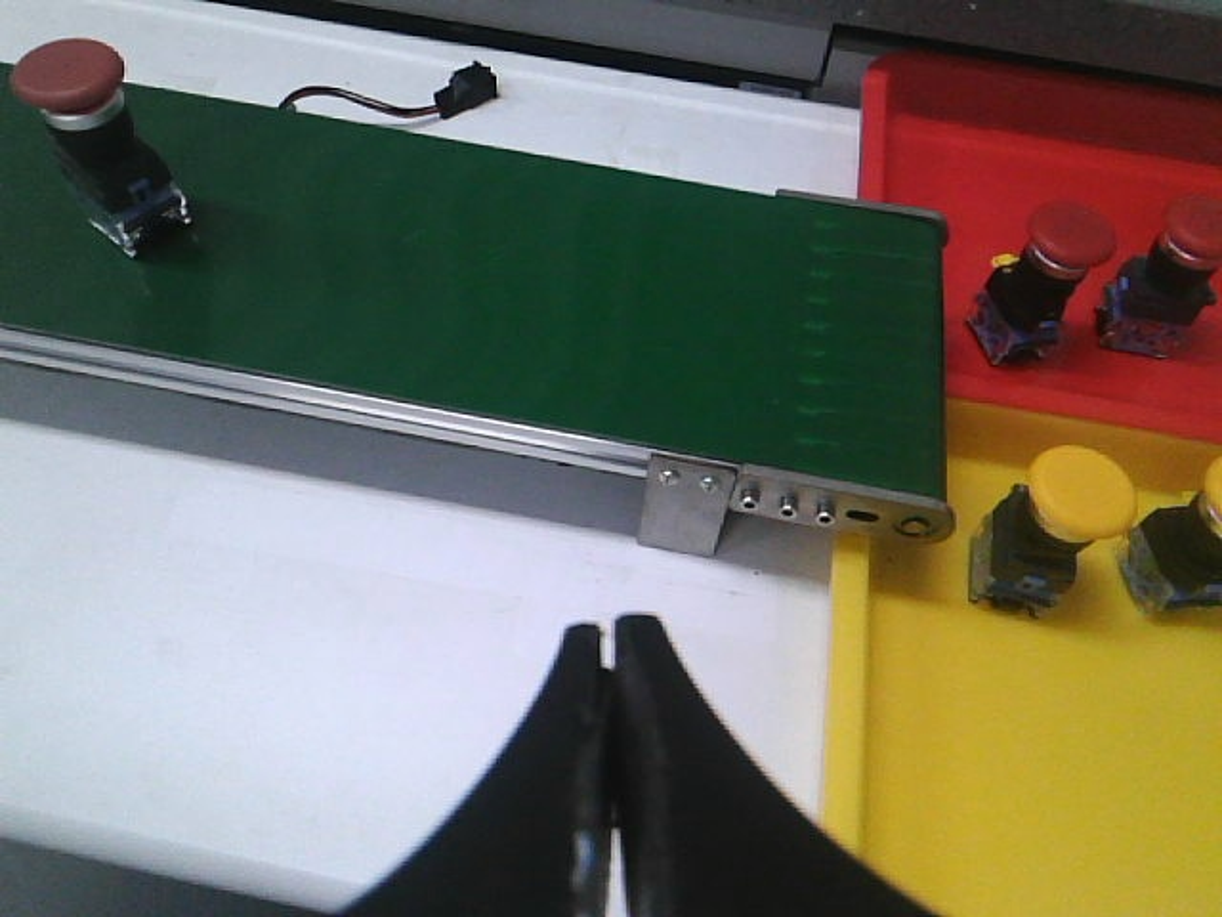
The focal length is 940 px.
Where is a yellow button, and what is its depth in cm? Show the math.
Pixel: (1083, 497)
Endpoints: (1030, 493), (1135, 493)
Span in the image = 1135 - 1030 = 105 px
Real span: about 3.6 cm
Depth = focal length * real span / span in the image = 940 * 3.6 / 105 = 32.2 cm
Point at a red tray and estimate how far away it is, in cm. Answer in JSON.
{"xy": [978, 142], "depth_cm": 56.3}
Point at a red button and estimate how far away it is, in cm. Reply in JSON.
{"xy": [69, 75], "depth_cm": 33.0}
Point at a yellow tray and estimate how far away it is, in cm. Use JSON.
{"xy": [1024, 765], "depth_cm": 35.5}
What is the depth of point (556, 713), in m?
0.09
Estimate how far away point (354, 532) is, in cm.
40.3
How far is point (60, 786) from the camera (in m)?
0.34
